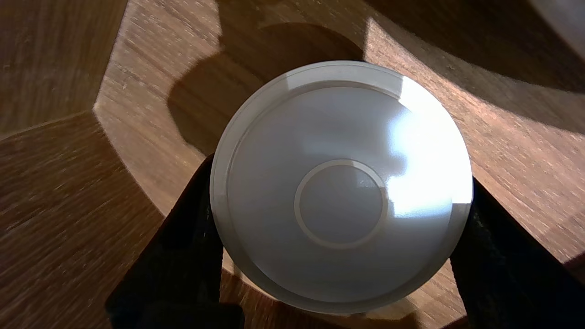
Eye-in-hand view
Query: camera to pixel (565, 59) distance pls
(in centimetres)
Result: It's 11.6 centimetres away.
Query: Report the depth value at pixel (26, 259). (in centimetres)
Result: I'd say 12.4 centimetres.
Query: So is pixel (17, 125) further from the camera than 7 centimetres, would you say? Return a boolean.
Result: True
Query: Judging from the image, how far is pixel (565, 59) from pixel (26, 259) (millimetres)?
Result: About 236 millimetres apart.
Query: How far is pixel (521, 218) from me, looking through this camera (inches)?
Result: 5.6 inches from the camera.
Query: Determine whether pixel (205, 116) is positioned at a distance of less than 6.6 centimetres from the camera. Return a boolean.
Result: False
